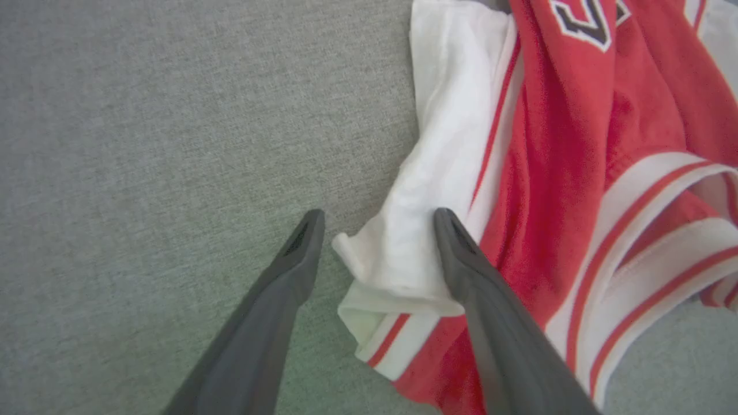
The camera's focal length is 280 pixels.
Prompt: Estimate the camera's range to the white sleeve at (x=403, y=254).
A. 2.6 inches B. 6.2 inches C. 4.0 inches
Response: C

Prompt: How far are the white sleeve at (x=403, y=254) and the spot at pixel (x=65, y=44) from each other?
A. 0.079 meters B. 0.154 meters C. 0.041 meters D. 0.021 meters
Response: B

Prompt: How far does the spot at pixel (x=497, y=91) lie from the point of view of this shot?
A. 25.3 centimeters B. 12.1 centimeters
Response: B

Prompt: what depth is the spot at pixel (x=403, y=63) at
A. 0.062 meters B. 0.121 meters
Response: B

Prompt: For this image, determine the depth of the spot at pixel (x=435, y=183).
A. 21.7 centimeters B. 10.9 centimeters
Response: B

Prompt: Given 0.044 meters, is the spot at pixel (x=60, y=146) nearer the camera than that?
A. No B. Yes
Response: A

